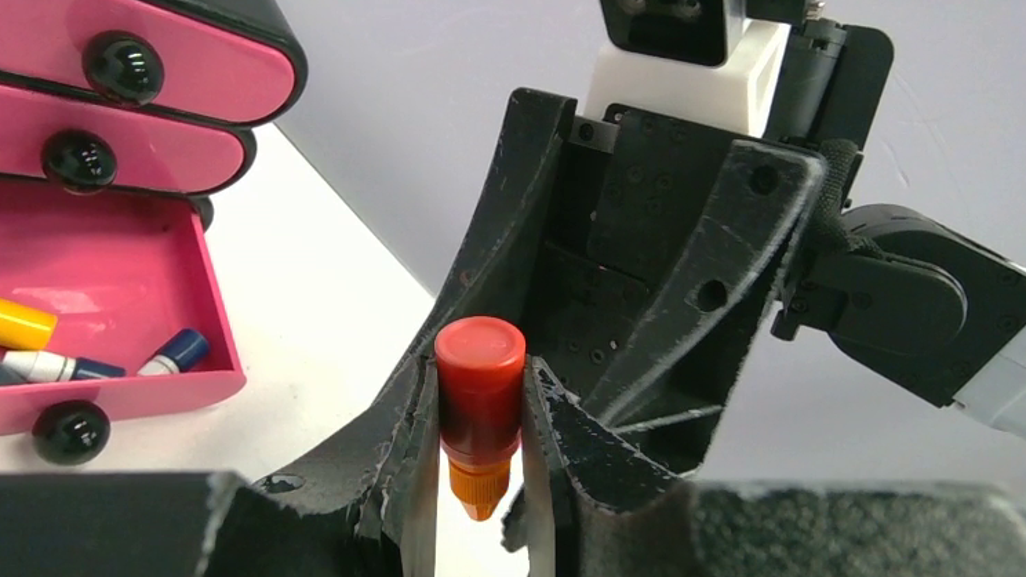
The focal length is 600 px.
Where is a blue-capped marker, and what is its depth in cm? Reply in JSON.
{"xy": [44, 367], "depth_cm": 28.2}
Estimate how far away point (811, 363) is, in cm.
58.6
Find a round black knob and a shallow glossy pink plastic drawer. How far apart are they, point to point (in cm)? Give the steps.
Round black knob: at (122, 60), depth ≈ 24.6 cm
Shallow glossy pink plastic drawer: at (97, 257), depth ≈ 35.0 cm
Offset across the image ≈ 10.9 cm
Depth offset = 35.0 - 24.6 = 10.4 cm
Total distance = √(offset across the image² + depth offset²) = √(10.9² + 10.4²) = 15.1 cm
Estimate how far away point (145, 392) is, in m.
0.300
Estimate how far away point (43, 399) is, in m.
0.262
